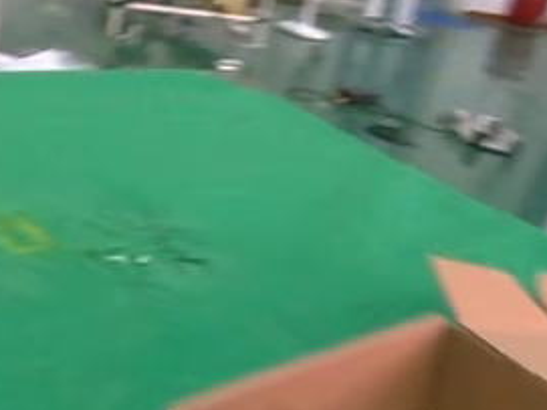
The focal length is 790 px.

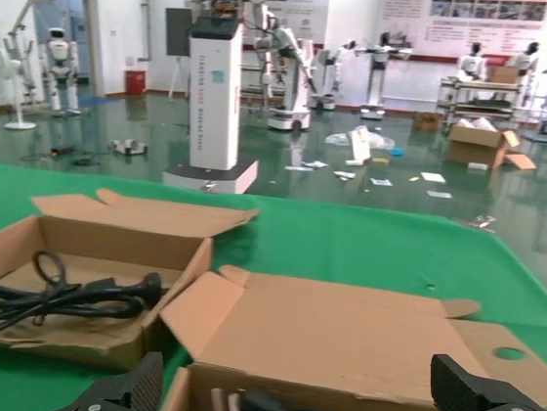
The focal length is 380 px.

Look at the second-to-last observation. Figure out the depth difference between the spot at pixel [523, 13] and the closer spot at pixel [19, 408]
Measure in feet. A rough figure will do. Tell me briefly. That's about 22 feet.
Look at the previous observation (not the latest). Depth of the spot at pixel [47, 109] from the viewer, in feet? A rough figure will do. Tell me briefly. Close to 2 feet.
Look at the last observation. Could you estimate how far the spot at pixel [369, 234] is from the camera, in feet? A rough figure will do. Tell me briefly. Depth: 2 feet.
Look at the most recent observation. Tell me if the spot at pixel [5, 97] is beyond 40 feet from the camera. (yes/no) No
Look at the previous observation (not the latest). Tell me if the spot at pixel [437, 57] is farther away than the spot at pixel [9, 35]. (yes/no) Yes
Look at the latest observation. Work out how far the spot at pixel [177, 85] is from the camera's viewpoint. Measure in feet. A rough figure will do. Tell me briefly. Maybe 24 feet.
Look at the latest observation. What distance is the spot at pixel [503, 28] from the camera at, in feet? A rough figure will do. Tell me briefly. 20 feet, roughly.
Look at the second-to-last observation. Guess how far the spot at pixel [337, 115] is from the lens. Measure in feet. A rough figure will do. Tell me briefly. 13 feet from the camera.
